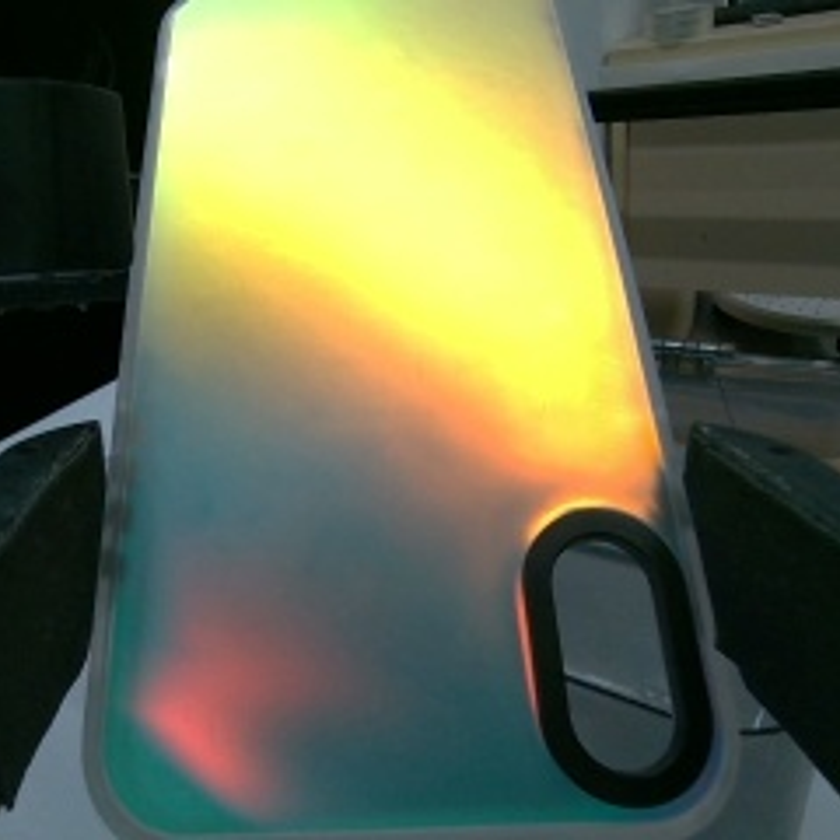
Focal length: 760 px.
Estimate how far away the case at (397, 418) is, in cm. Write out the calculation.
True size ≈ 7.1 cm
Endpoints: (117, 418), (663, 418)
Size in the image = 663 - 117 = 546 px
Depth = focal length × true size / size in the image = 760 × 7.1 / 546 = 9.9 cm
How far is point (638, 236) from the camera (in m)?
1.378
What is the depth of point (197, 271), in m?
0.111
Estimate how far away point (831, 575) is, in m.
0.070
